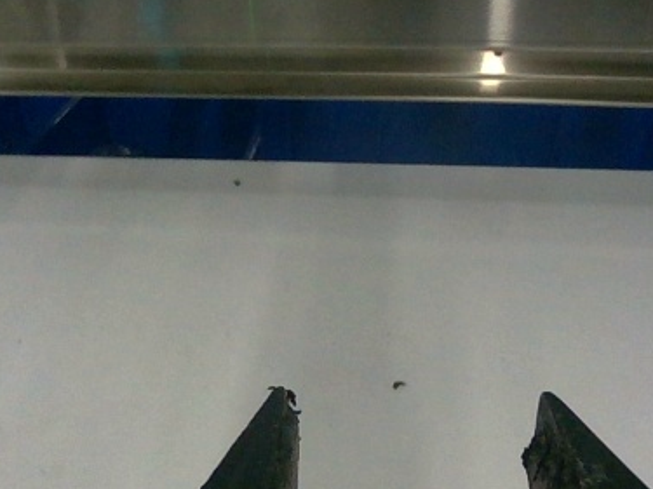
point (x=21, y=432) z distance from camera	363mm.
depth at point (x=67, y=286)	435mm.
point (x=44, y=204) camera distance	495mm.
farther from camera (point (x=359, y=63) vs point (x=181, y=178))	Point (x=181, y=178).
